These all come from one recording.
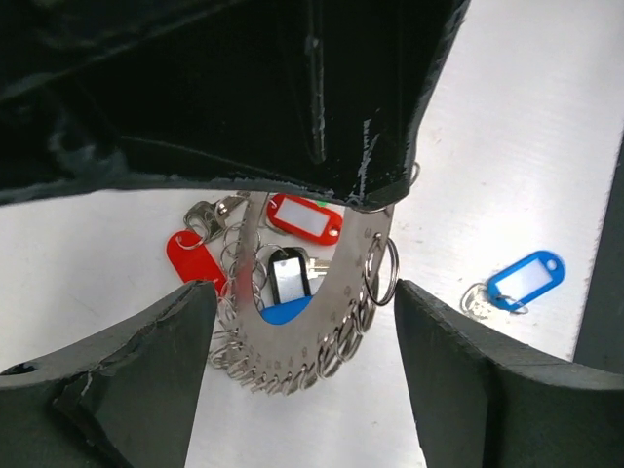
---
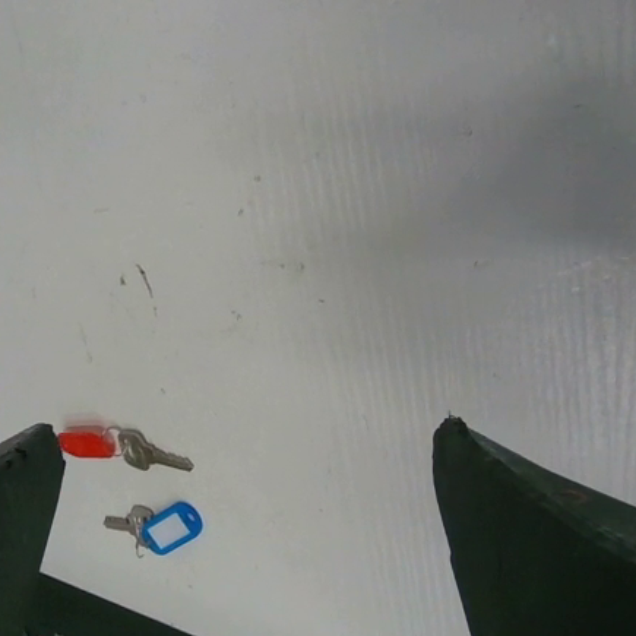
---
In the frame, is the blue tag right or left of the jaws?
left

